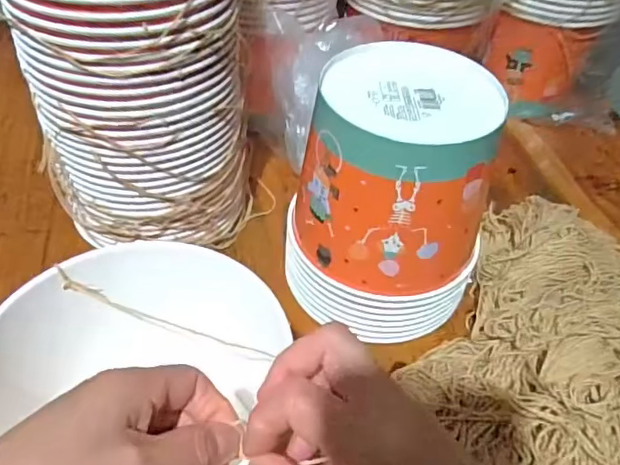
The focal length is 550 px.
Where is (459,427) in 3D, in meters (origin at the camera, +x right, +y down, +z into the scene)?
(0.100, 0.131, 0.371)

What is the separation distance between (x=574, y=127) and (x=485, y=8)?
210 millimetres

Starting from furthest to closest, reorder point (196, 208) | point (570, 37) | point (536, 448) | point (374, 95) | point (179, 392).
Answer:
point (570, 37)
point (196, 208)
point (374, 95)
point (536, 448)
point (179, 392)

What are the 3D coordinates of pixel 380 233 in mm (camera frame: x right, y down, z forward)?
(49, 1, 384)

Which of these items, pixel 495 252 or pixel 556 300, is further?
pixel 495 252

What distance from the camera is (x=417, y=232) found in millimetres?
381

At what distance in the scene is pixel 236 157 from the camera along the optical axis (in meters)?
0.489

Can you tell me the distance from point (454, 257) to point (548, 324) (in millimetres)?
85

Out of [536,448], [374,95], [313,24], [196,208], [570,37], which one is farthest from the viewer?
[570,37]

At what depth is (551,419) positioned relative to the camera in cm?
34.8

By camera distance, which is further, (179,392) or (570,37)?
(570,37)

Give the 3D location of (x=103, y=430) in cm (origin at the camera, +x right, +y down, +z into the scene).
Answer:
(-7.4, 7.1, 19.7)

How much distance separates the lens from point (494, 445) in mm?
357

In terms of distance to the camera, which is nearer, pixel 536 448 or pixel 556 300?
pixel 536 448

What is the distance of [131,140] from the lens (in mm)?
405

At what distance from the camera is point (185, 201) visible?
0.462 meters

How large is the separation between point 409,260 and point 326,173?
8.7 cm

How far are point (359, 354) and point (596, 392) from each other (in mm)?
209

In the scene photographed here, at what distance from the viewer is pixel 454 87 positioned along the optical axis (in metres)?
0.398

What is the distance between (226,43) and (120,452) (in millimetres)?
304

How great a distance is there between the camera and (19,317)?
30.7 centimetres

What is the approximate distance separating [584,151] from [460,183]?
38.6 cm

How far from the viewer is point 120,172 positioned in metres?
0.426
